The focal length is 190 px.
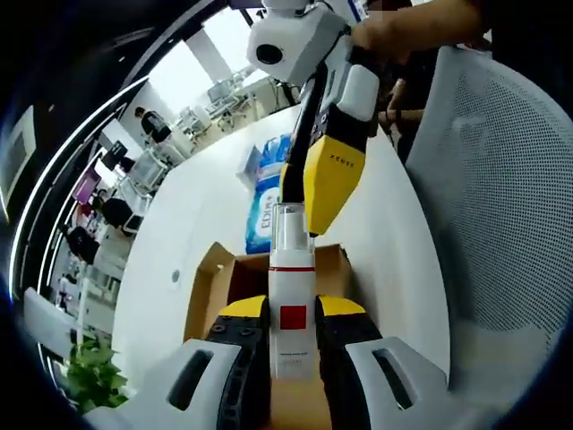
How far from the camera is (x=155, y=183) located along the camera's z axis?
8.070ft

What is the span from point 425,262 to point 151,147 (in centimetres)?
404.1

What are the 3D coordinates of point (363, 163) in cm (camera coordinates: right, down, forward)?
(3.4, -2.4, 8.4)

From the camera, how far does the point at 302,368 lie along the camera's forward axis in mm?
88

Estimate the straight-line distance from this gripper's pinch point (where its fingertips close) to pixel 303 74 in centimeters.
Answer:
17.1

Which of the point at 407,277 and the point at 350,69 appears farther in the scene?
the point at 407,277

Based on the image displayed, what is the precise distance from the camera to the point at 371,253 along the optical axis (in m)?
0.272

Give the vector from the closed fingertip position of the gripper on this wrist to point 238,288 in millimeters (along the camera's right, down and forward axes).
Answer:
(-74, 55, 122)

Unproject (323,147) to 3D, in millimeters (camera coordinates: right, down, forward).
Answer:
(14, -30, 81)

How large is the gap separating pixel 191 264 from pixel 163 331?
8.66 inches

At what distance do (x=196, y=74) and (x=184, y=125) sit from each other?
58.63 inches

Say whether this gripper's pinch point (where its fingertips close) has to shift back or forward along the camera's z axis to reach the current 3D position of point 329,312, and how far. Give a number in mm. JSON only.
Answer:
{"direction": "back", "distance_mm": 38}

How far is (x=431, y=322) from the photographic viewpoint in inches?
6.76

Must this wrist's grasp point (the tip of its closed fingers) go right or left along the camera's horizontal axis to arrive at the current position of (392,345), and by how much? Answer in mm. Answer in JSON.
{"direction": "right", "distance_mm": 40}

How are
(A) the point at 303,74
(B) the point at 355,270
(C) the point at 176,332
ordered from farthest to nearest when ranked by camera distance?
1. (C) the point at 176,332
2. (B) the point at 355,270
3. (A) the point at 303,74

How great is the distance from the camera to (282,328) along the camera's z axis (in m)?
0.094

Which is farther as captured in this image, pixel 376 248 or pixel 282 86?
pixel 282 86

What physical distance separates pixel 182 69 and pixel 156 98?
3.934 ft

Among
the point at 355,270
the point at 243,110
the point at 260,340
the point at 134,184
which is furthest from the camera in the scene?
the point at 243,110

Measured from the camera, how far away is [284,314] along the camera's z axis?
97mm

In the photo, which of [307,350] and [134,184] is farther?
[134,184]

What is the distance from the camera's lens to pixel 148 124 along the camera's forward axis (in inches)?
96.88

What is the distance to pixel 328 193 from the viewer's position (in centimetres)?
8.6

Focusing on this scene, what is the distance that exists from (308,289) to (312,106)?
0.135 m

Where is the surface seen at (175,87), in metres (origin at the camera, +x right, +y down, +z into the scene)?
(-3.200, -3.426, 3.529)

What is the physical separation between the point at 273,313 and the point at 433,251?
25.8cm

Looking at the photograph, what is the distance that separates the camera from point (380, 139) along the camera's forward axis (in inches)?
15.70
